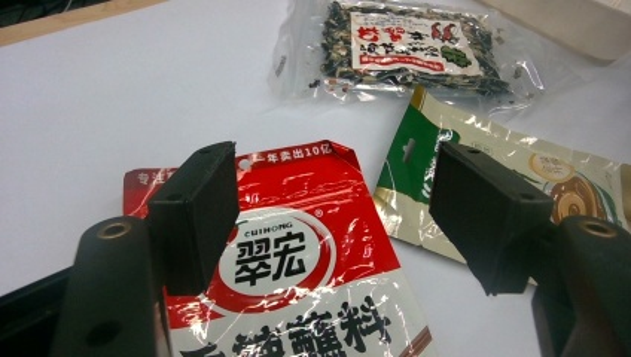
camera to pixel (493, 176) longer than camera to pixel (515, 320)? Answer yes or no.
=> No
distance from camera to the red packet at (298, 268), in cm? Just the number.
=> 19.2
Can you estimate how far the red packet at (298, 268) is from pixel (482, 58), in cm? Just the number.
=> 26.9
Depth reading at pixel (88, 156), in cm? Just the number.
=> 23.5
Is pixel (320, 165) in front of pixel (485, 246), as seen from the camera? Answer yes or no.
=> No
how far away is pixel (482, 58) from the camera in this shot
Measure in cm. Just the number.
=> 31.0
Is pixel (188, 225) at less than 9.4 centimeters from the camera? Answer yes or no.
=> Yes
